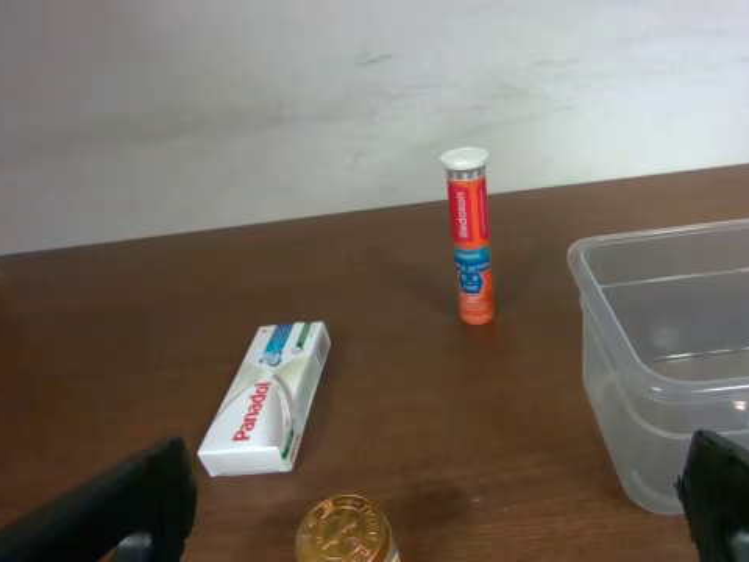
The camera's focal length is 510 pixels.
> Tell me the distance between the camera and the gold-lidded jar @ 345,533.
Approx. 210 mm.
> Would the white Panadol box @ 248,445 go between two walls 34 mm apart? True or false?
False.
> Q: distance between the white cap @ 464,158 and the gold-lidded jar @ 345,533?
Approx. 233 mm.
